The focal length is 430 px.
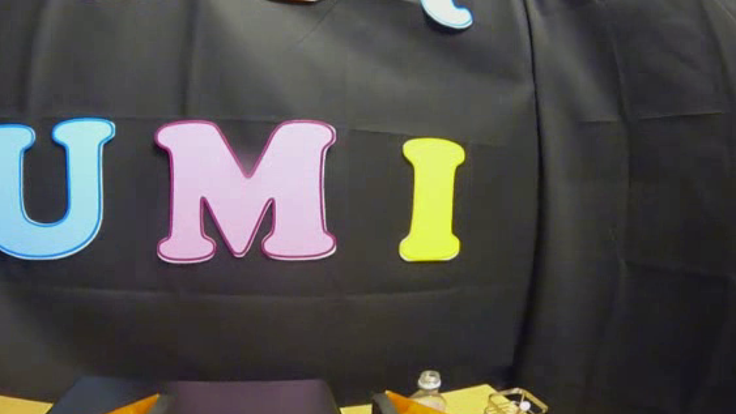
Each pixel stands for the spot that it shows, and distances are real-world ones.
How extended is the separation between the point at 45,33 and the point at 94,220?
49.2 centimetres

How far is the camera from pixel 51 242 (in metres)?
0.662

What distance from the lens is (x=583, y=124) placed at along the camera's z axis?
1027 mm

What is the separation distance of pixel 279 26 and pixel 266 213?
47.2cm

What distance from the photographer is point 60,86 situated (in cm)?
66.8

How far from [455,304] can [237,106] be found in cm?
72.2

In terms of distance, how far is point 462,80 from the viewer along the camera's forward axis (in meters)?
1.034

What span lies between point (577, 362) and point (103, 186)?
4.038 ft

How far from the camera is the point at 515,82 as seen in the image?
1111mm

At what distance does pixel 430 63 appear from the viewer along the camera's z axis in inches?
39.38

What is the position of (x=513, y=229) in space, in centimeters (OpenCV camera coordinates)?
(38.6, 6.2, 108.7)

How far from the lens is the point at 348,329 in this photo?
0.899m

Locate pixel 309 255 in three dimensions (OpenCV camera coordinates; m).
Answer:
(-0.119, 0.114, 0.867)

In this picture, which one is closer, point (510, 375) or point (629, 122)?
point (629, 122)

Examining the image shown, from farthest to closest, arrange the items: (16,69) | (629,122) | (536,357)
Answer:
(536,357) > (629,122) > (16,69)

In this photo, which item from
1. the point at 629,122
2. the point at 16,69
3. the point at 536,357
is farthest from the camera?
the point at 536,357

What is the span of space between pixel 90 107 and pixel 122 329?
1.712 ft

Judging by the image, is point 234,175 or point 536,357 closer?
point 234,175

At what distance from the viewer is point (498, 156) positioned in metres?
1.069

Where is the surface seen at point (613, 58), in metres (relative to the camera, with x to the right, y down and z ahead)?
(0.681, -0.449, 0.942)

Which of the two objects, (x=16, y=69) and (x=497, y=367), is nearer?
(x=16, y=69)

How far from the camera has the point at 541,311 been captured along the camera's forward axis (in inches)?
42.93

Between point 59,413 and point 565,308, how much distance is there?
1.121 m
